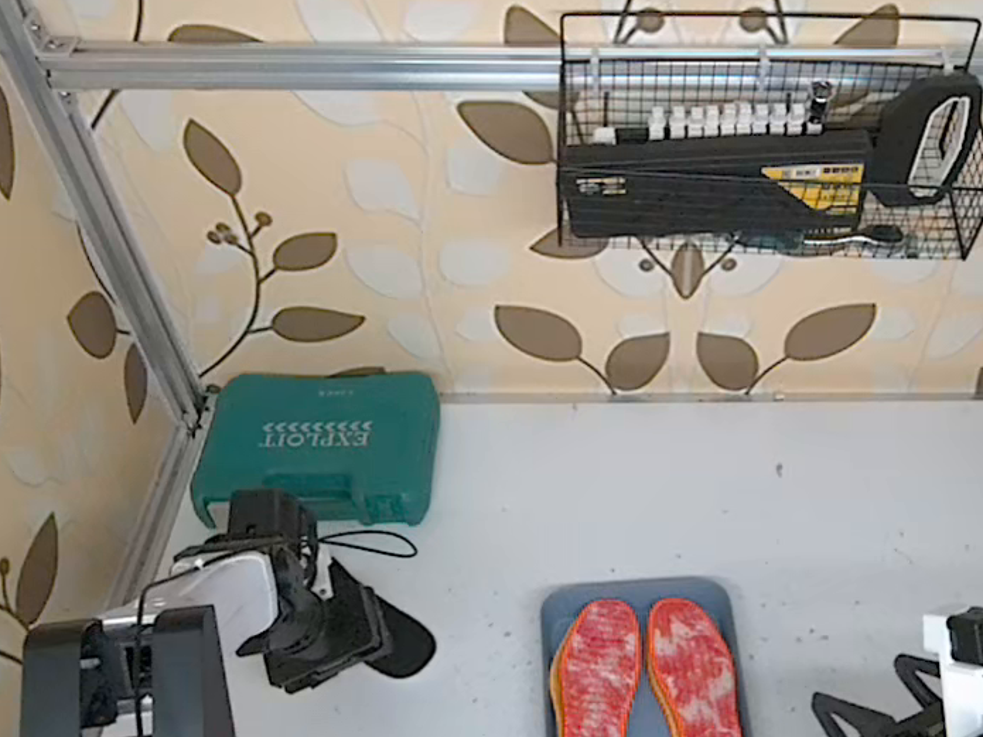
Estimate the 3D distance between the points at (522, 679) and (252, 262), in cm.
53.9
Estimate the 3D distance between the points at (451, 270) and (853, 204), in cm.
45.8
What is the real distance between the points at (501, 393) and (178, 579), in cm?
64.1
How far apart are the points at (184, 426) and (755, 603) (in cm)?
72.9
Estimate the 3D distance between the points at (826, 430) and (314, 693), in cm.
63.8
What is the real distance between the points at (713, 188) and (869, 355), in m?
0.435
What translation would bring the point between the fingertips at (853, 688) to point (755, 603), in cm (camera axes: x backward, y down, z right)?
-27.7, -3.7, -3.7
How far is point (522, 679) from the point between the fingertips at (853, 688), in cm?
34.6
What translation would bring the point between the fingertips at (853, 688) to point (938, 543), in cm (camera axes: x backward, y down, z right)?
-32.3, -9.5, 16.2
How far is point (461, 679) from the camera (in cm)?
100.5
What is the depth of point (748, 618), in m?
1.038
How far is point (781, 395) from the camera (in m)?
1.259
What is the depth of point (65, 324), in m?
1.034
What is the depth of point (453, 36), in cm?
93.2
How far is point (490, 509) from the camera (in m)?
1.121
